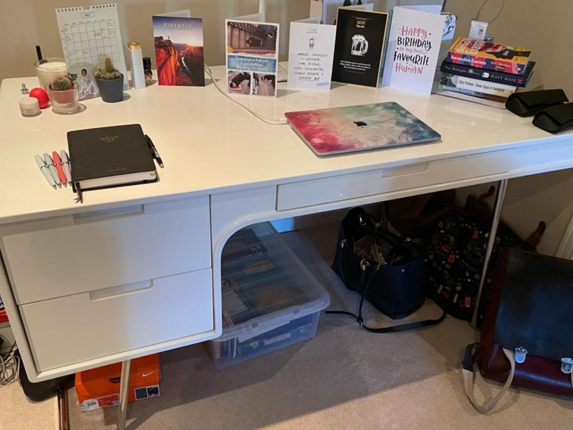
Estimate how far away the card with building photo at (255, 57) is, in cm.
142.5
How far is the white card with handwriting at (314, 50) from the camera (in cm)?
150.7
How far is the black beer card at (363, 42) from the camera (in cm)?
154.5
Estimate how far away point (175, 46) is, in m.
1.469
